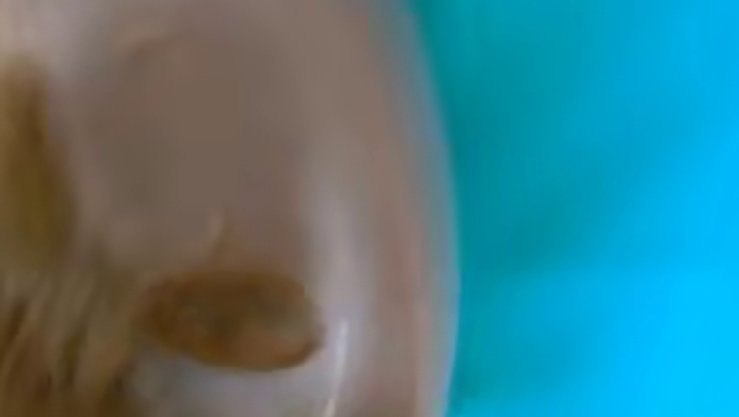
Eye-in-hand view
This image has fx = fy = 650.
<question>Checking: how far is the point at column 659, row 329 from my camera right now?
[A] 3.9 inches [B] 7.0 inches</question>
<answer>A</answer>
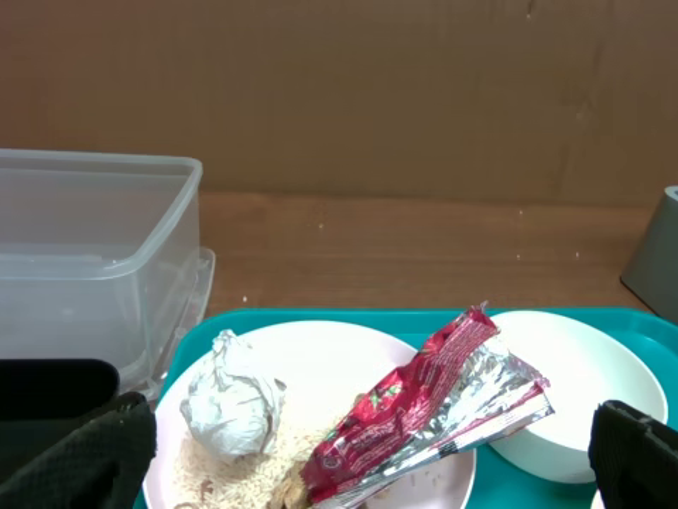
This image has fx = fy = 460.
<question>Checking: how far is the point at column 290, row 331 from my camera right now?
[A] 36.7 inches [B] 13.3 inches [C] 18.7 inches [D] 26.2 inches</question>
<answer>B</answer>
